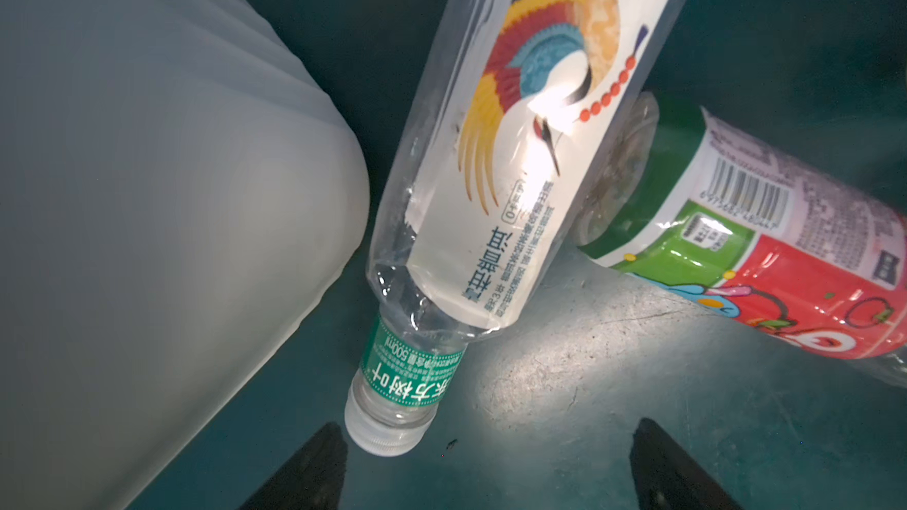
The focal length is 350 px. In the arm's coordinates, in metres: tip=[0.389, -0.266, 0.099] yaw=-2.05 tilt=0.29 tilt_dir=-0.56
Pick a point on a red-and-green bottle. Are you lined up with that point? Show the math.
Red-and-green bottle: at (774, 272)
Spot straight below the gripper: (485, 294)
Gap right in the picture ≈ 0.098 m
Gap up in the picture ≈ 0.028 m
Picture right, in the arm's axes = (cos(yaw), sin(yaw)) = (cos(-2.05), sin(-2.05)) = (-0.461, -0.887)
Picture up, in the arm's axes = (-sin(yaw), cos(yaw)) = (0.887, -0.461)
Move = gap right × picture right + gap up × picture up = 0.098 × (-0.461, -0.887) + 0.028 × (0.887, -0.461) = (-0.020, -0.100) m
Goal = tip + move = (0.389, -0.266) + (-0.020, -0.100) = (0.369, -0.366) m
Distance to move = √((-0.020)² + (-0.100)²) = 0.102 m
Lined up (within 0.02 m)? 0.102 ≥ 0.02, so no
